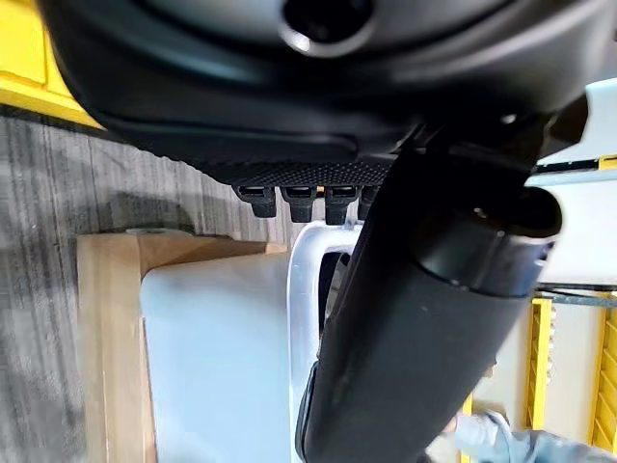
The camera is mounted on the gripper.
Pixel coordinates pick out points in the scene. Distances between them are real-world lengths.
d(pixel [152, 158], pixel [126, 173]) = 2.7 in
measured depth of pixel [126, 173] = 22.8 in
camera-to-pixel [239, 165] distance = 3.4 in
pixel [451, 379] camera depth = 2.9 in
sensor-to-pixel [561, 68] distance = 1.8 in
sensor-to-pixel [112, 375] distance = 19.6 in
